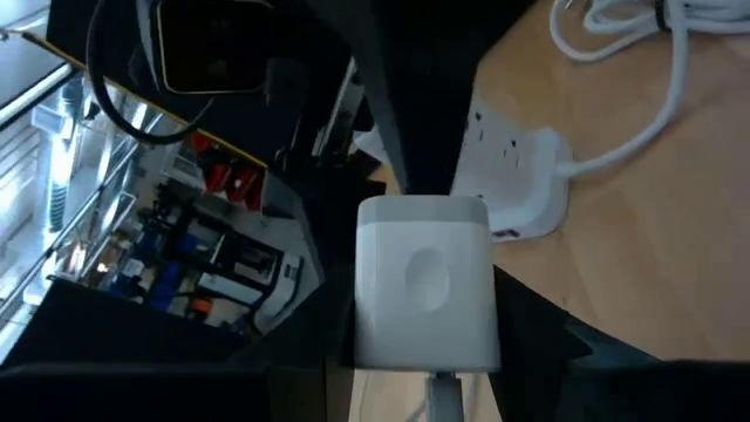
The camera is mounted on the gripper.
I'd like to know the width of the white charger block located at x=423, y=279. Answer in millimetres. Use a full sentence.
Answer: The real-world width of the white charger block located at x=423, y=279 is close to 30 millimetres.
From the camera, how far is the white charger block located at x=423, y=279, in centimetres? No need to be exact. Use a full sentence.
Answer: The range from the camera to the white charger block located at x=423, y=279 is 8 centimetres.
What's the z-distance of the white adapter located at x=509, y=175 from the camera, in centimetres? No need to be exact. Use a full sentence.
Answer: Along the camera's viewing axis, the white adapter located at x=509, y=175 is 26 centimetres out.
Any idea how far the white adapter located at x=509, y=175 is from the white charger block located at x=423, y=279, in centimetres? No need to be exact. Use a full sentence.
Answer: In the real scene, the white adapter located at x=509, y=175 and the white charger block located at x=423, y=279 are separated by 20 centimetres, point to point.
